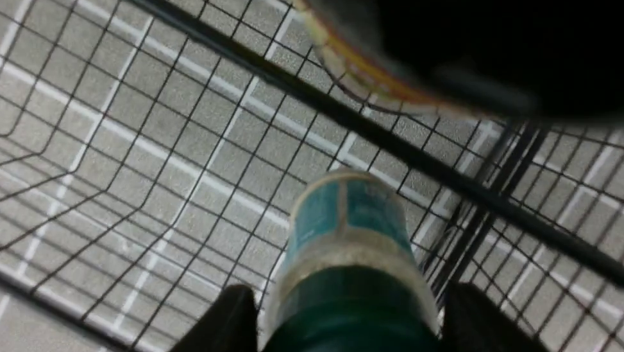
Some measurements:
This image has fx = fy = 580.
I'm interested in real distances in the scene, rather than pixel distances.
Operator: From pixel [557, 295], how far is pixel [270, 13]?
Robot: 18.8 centimeters
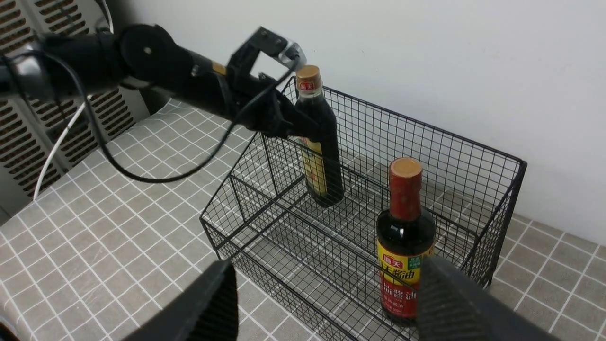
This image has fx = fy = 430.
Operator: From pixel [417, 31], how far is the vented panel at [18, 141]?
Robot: 89.2 centimeters
